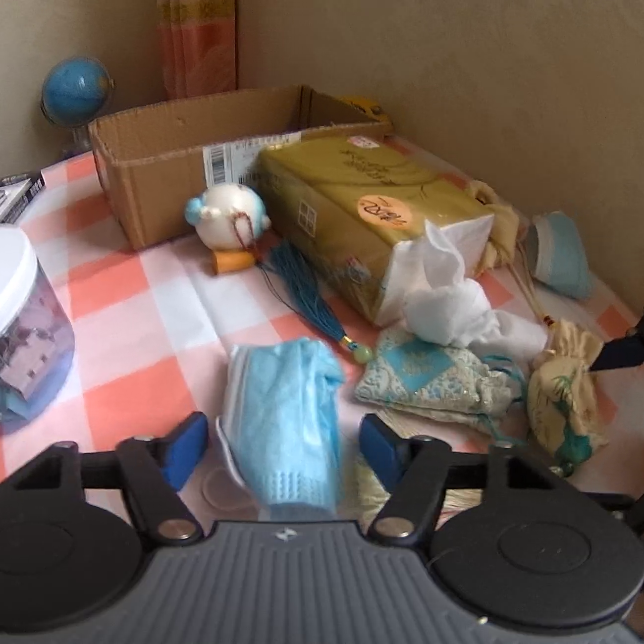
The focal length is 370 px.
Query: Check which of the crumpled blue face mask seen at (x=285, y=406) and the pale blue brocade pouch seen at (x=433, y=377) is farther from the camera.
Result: The pale blue brocade pouch
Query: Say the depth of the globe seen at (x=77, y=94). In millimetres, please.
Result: 708 millimetres
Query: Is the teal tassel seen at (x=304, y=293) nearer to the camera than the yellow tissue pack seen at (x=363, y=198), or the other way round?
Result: The yellow tissue pack
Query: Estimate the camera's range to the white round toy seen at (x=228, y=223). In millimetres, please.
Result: 213 millimetres
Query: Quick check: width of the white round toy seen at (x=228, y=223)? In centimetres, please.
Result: 5 centimetres
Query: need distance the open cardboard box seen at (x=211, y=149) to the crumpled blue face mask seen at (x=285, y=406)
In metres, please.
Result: 0.17 metres
